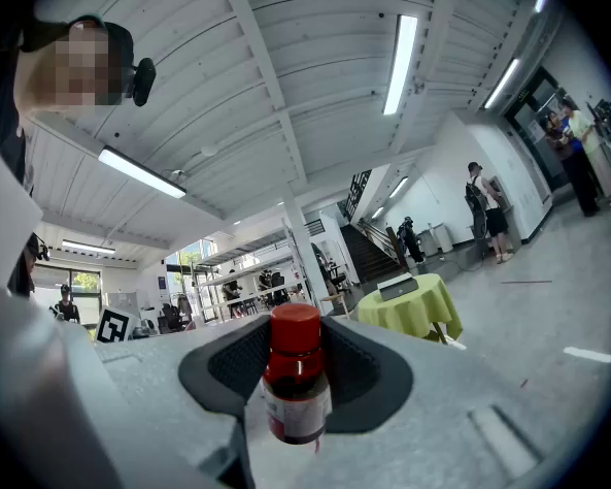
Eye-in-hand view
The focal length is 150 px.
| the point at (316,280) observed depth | 2.57 metres |
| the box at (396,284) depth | 0.95 metres |
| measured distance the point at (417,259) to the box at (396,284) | 3.50 metres |
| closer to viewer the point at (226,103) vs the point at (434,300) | the point at (434,300) |
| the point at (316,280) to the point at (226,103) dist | 2.68 metres |
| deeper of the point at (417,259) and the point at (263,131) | the point at (417,259) |
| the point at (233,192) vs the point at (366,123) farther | the point at (233,192) |
